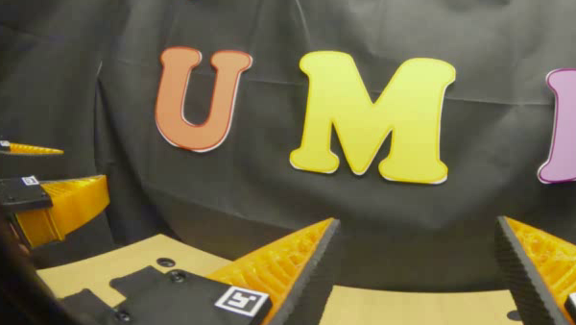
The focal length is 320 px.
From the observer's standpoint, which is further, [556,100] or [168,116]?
[168,116]

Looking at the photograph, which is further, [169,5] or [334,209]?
[169,5]

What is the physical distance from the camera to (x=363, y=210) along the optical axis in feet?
2.096

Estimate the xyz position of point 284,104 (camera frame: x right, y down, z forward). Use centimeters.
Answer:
(-1.0, -14.6, 69.1)

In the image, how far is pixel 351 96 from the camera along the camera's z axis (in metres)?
0.626

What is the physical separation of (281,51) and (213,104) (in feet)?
0.748

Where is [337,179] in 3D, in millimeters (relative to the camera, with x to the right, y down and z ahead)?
(104, 40, 657)

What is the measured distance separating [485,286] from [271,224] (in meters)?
0.548

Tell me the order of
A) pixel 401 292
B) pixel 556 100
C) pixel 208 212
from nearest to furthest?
1. pixel 556 100
2. pixel 401 292
3. pixel 208 212

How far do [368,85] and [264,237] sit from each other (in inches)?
18.77

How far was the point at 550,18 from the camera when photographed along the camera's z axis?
1.479ft

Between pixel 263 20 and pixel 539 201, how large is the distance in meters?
0.825

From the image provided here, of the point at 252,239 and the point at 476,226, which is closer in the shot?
the point at 476,226

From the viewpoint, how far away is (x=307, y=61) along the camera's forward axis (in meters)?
0.659

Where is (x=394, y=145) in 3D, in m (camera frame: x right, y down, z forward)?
(0.217, -0.037, 0.603)

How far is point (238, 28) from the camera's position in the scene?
717mm

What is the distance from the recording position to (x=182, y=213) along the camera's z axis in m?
0.832

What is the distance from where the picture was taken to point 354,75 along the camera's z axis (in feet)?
2.039

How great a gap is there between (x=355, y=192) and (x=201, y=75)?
0.500m

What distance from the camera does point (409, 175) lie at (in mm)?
598

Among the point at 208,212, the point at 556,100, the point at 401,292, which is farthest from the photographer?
the point at 208,212

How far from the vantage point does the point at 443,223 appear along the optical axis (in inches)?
23.14

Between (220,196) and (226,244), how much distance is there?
15.3 cm
